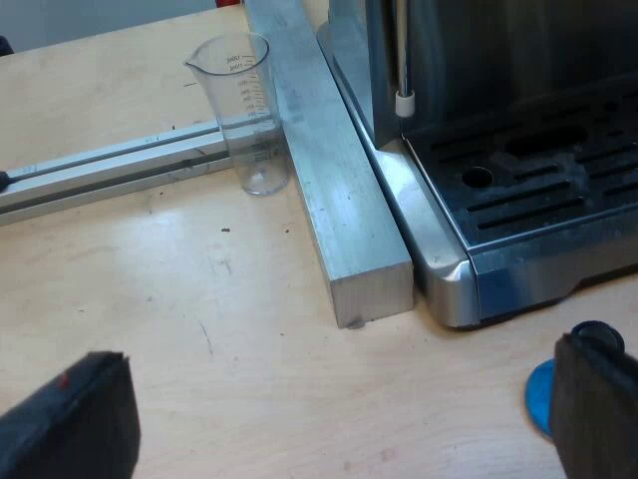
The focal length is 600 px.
How far back from the lens is the espresso machine @ x=518, y=190?
Answer: The camera is separated from the espresso machine @ x=518, y=190 by 37.4 centimeters.
How far back from the lens is the point at x=213, y=344?
Answer: The camera is separated from the point at x=213, y=344 by 39.7 centimeters.
How far back from the lens is the point at x=566, y=231?
Answer: The camera is separated from the point at x=566, y=231 by 35.1 centimeters.
How far back from the lens is the point at x=389, y=236?
Answer: The camera is separated from the point at x=389, y=236 by 37.1 centimeters.
How far back from the lens is the point at x=355, y=380?
Answer: The camera is separated from the point at x=355, y=380 by 36.7 centimeters.
How far back from the lens is the point at x=388, y=118?
Answer: The camera is separated from the point at x=388, y=118 by 40.8 centimeters.
